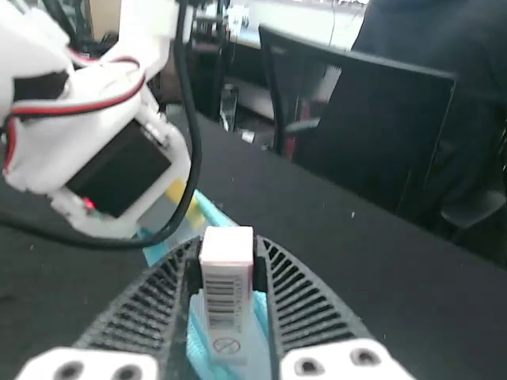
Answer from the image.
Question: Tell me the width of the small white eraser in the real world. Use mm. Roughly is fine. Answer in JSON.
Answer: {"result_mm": 17}

